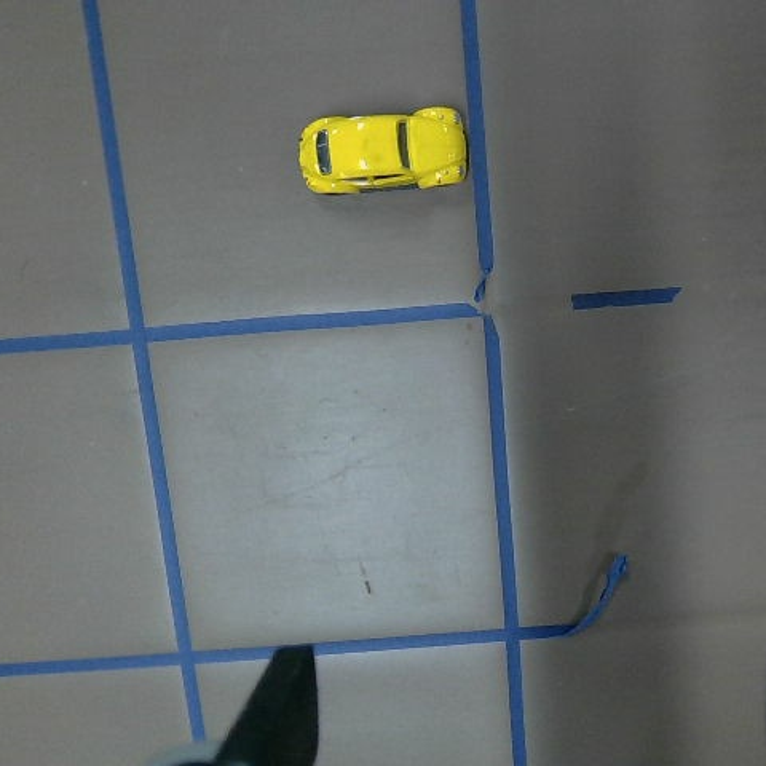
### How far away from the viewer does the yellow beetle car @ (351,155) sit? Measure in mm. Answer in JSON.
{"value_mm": 453}

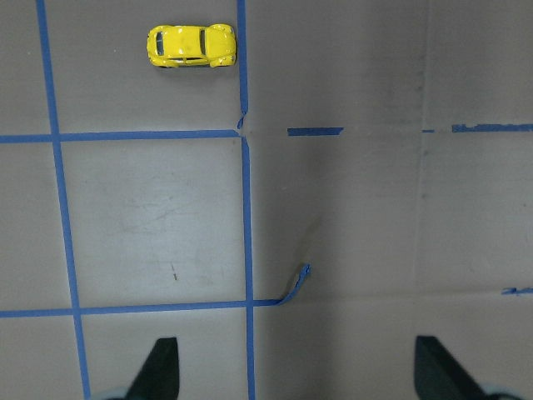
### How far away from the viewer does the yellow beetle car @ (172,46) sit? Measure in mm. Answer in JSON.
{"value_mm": 446}

